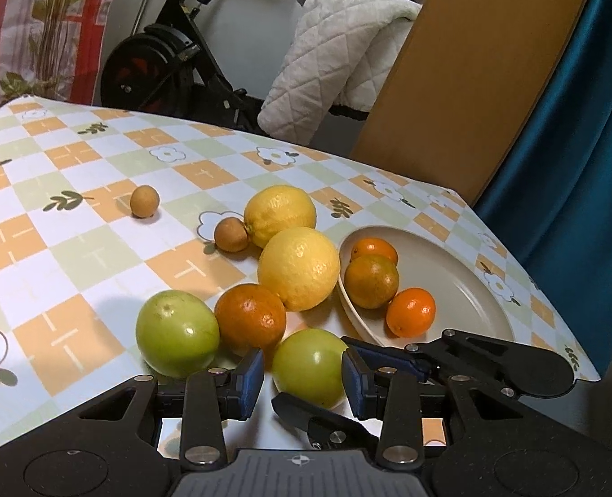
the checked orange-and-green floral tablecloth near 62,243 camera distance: 20.4 centimetres.
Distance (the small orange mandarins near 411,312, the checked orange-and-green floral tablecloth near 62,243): 26.8 centimetres.
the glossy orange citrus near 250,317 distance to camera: 17.9 centimetres.
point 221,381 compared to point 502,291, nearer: Point 221,381.
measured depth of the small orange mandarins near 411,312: 23.7 centimetres.
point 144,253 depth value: 23.0 centimetres.
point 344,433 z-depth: 12.8 centimetres.
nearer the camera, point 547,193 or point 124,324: Point 124,324.
